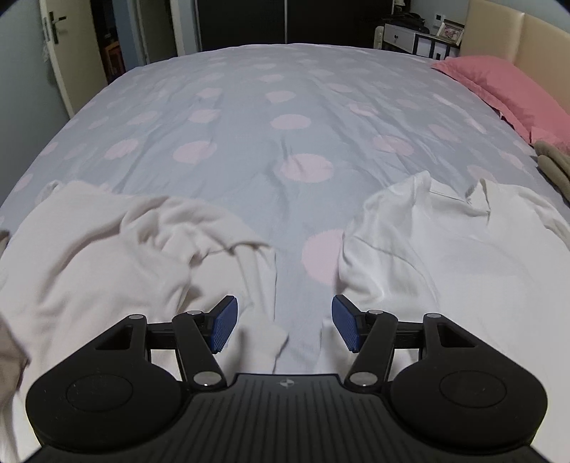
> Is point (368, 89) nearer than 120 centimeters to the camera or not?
yes
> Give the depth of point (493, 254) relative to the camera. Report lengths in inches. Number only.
10.4
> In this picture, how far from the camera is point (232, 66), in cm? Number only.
73.5
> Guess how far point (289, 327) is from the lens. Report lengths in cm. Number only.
21.3
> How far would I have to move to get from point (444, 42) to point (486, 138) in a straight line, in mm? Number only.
1277
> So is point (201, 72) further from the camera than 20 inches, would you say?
yes
